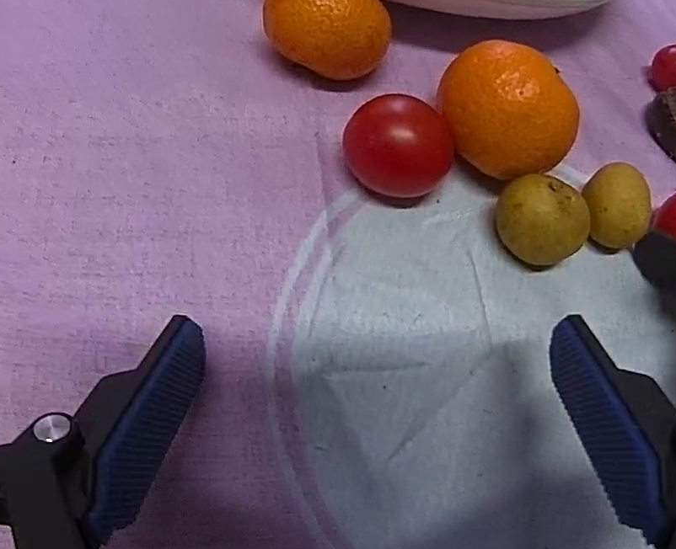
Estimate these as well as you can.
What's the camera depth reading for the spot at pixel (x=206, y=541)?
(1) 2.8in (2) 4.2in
2
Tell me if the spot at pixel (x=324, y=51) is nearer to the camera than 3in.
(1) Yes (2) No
2
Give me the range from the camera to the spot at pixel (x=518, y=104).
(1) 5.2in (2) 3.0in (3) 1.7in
1
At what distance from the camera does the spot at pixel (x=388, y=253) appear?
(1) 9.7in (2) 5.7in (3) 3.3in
2
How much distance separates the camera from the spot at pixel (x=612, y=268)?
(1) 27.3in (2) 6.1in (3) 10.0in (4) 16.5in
2
